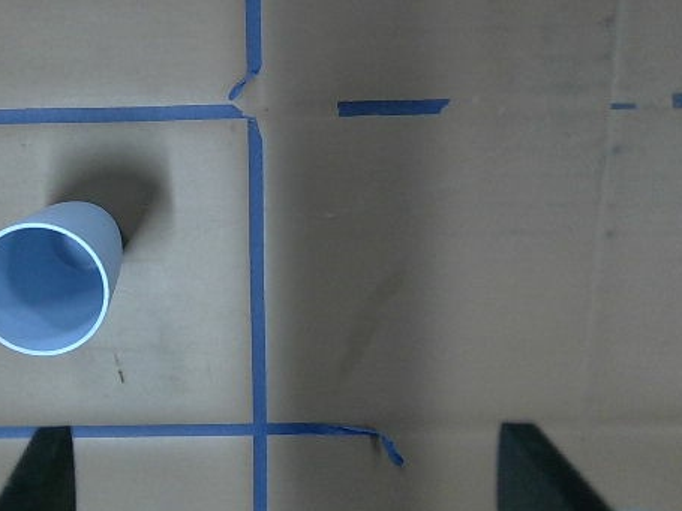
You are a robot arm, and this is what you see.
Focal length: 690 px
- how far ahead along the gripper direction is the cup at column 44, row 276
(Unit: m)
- ~0.303 metres
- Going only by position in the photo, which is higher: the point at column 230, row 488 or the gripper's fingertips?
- the gripper's fingertips
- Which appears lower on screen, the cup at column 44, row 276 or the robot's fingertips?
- the robot's fingertips
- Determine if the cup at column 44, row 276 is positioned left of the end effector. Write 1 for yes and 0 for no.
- 1
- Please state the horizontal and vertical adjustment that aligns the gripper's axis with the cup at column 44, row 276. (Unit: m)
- left 0.142 metres, down 0.038 metres
